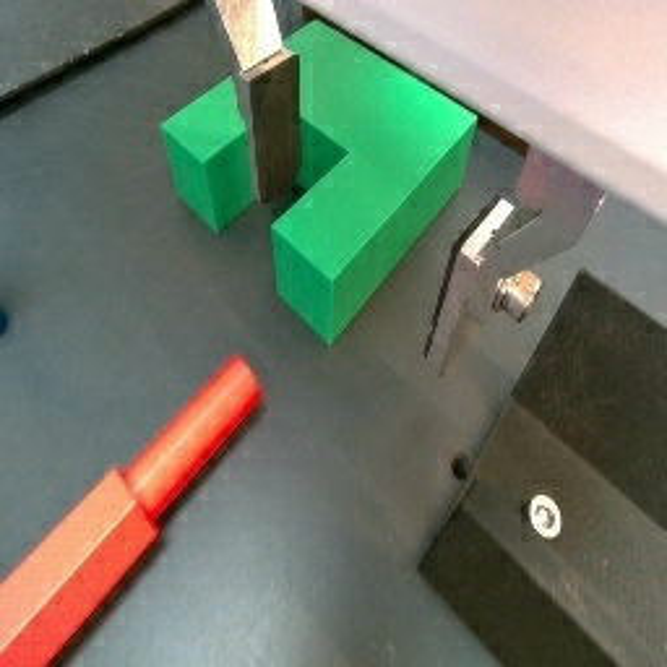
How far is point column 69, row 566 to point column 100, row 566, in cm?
It comes to 0.8 centimeters.
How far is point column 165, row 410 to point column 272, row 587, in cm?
It comes to 6.2 centimeters.
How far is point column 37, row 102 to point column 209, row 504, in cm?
It comes to 21.3 centimeters.
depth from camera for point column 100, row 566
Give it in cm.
11.1 centimeters.
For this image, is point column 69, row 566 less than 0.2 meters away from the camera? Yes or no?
Yes
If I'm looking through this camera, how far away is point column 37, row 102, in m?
It's 0.231 meters away.
